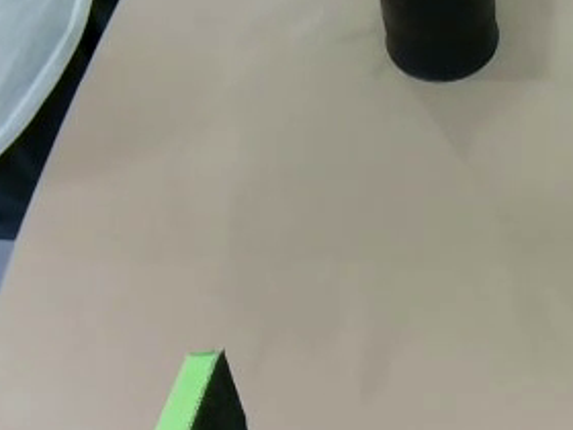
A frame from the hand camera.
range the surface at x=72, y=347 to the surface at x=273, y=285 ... 15 cm
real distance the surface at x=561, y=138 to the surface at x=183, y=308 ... 27 cm
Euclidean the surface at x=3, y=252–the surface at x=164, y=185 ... 130 cm
